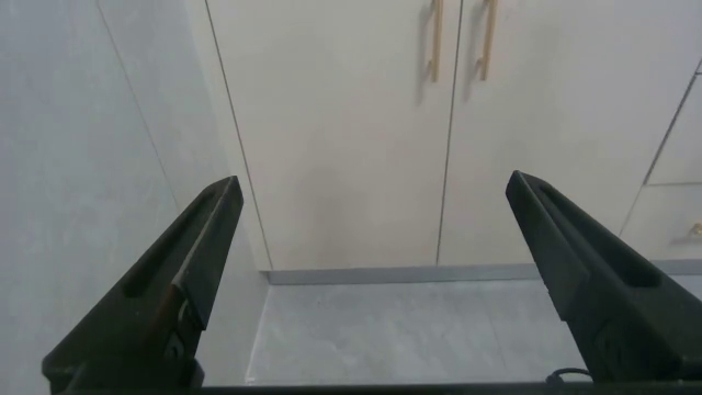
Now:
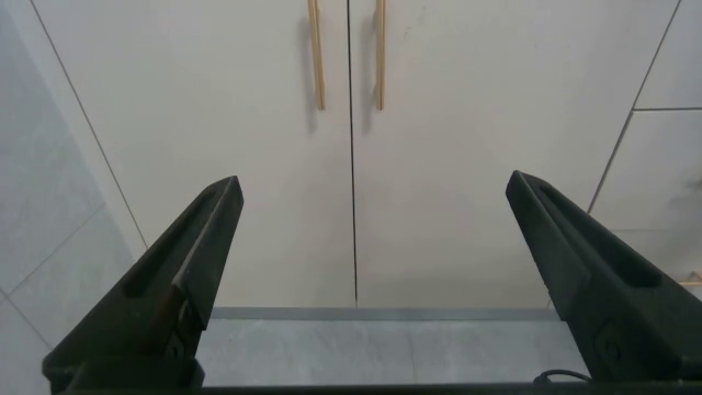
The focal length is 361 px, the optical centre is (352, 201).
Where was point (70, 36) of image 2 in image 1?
[231, 26]
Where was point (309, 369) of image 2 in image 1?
[395, 322]
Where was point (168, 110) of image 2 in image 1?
[300, 86]
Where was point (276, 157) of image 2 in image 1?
[386, 125]
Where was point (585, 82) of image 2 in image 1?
[653, 50]
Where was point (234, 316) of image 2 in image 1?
[319, 281]
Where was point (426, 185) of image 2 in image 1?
[510, 147]
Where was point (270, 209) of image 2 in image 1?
[374, 172]
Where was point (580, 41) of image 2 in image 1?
[653, 14]
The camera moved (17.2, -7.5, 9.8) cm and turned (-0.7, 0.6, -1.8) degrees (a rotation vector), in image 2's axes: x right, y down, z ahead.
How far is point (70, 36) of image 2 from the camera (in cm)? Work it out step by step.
In image 1: (231, 26)
Lens distortion: small
Corrected for the turn = (231, 26) rotated by (0.7, -0.6, 1.8) degrees = (232, 16)
Parallax in x = 232 - 70 = 162 px
Pixels from centre = 232 - 352 = -120 px
Depth = (focal length × move right - pixels from centre × move ahead) / parallax = (361 × 17.2 - (-120) × 9.8) / 162 = (6209.2 - (-1176)) / 162 = 7385.2 / 162 = 45.6 cm
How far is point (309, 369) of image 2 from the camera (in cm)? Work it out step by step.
In image 1: (395, 322)
Lens distortion: small
Corrected for the turn = (395, 322) rotated by (0.7, -0.6, 1.8) degrees = (387, 318)
Parallax in x = 387 - 309 = 78 px
Pixels from centre = 387 - 352 = 35 px
Depth = (focal length × move right - pixels from centre × move ahead) / parallax = (361 × 17.2 - 35 × 9.8) / 78 = (6209.2 - 343) / 78 = 5866.2 / 78 = 75.2 cm
